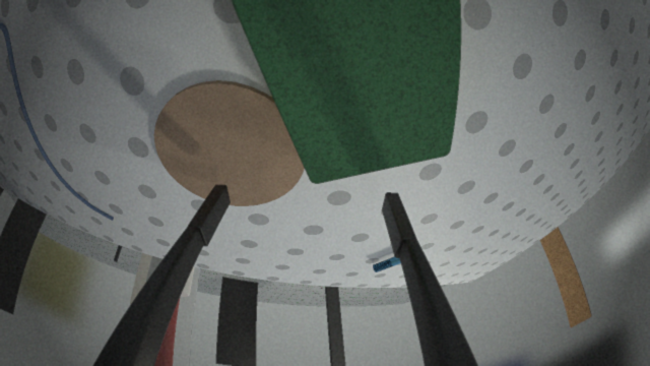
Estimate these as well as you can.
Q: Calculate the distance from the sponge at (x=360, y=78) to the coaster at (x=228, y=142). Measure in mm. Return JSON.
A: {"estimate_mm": 87}
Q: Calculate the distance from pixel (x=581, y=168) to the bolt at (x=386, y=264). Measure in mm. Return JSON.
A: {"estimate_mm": 313}
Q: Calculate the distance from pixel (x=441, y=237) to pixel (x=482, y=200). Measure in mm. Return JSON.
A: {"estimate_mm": 74}
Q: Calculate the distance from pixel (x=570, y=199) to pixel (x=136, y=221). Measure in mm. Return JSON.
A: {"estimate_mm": 627}
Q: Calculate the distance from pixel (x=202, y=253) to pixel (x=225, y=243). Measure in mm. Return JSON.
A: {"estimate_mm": 52}
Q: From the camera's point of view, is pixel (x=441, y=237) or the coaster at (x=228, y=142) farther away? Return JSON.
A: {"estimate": "pixel (x=441, y=237)"}
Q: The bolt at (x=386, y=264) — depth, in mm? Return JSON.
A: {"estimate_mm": 270}
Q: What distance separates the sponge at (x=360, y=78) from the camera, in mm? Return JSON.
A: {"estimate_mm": 76}
